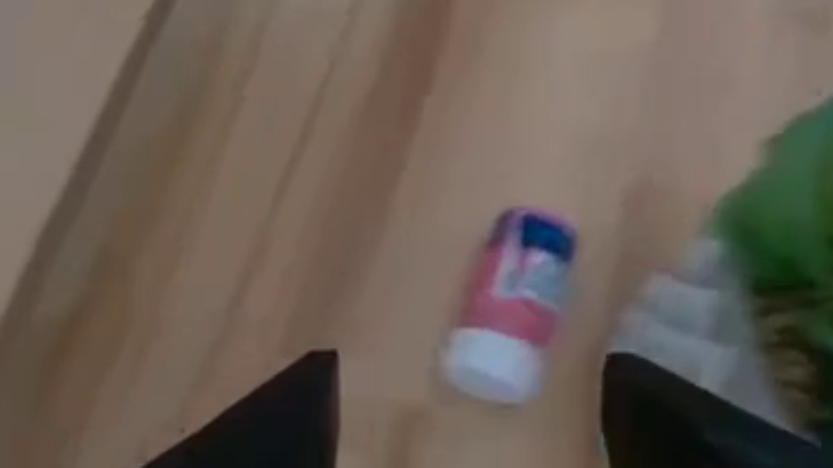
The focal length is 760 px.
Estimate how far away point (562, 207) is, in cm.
36.7
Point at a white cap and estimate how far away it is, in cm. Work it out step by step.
Position in the image: (490, 361)
Edges: (446, 351), (540, 382)
Span in the image = √((540 − 446)² + (382 − 351)²) = 99 px
True span ≈ 3.9 cm
Distance from the camera = focal length × true span / span in the image = 760 × 3.9 / 99 = 29.9 cm
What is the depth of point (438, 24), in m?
0.40
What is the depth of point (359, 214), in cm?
35.6
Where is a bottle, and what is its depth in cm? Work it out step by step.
Position in the image: (520, 277)
Edges: (482, 399), (538, 211)
Span in the image = √((538 − 482)² + (399 − 211)²) = 196 px
True span ≈ 8.1 cm
Distance from the camera = focal length × true span / span in the image = 760 × 8.1 / 196 = 31.4 cm
